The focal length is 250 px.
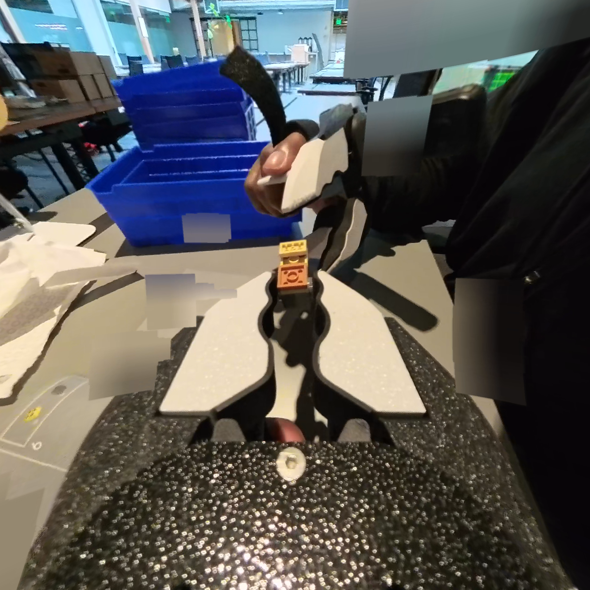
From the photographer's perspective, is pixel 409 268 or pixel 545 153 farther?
pixel 409 268

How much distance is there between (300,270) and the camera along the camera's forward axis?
0.442ft

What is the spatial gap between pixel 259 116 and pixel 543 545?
1695mm

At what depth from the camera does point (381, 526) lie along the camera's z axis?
41 mm

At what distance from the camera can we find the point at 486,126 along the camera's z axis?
319 millimetres

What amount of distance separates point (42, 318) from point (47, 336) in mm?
27

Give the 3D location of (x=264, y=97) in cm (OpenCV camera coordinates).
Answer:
(-2.1, -13.4, 16.8)

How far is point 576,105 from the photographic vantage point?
22.8cm

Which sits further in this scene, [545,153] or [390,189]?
[390,189]

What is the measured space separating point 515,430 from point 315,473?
0.272 metres

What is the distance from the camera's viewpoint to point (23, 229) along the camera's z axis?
424 millimetres

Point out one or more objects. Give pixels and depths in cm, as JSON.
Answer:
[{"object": "grey instruction sheet", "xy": [48, 415], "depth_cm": 17.5}, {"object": "tan brick", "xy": [293, 250], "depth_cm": 14.3}, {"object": "orange brick", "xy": [291, 279], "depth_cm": 13.1}, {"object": "grey table", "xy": [399, 287], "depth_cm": 33.9}]

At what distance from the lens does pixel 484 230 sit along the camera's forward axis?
310 mm

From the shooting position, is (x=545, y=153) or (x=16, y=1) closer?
(x=545, y=153)

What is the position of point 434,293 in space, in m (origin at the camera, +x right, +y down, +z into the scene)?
(0.186, -0.002, 0.329)

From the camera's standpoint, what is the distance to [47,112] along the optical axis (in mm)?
1549

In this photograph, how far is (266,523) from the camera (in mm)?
42

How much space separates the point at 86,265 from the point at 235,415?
0.409 meters
